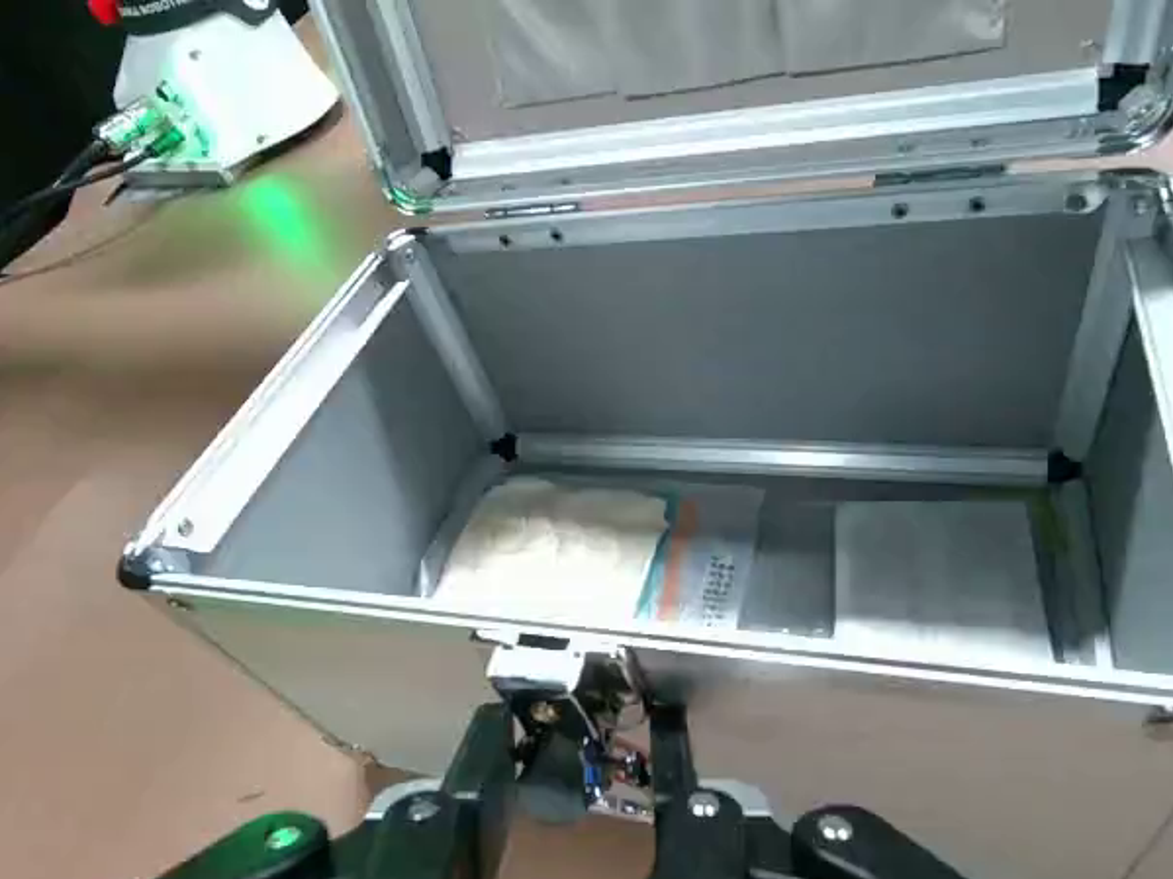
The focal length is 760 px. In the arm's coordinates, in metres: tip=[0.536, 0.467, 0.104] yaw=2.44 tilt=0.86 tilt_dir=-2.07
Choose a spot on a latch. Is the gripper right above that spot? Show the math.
Latch: pixel (564, 674)
Going straight down, the gripper lands at: (585, 738)
Offset right in the picture ≈ 0.003 m
Offset up in the picture ≈ 0.003 m
Picture right, in the arm's axes = (cos(yaw), sin(yaw)) = (cos(2.44), sin(2.44)) = (-0.764, 0.645)
Picture up, in the arm's axes = (-sin(yaw), cos(yaw)) = (-0.645, -0.764)
Move = offset right · picture right + offset up · picture up = 0.003 · (-0.764, 0.645) + 0.003 · (-0.645, -0.764) = (-0.004, 0.000) m
Goal = tip + move = (0.536, 0.467) + (-0.004, 0.000) = (0.532, 0.467) m
Distance to move = √((-0.004)² + 0.000²) = 0.004 m
Lined up (within 0.02 m)? 0.004 < 0.02, so yes
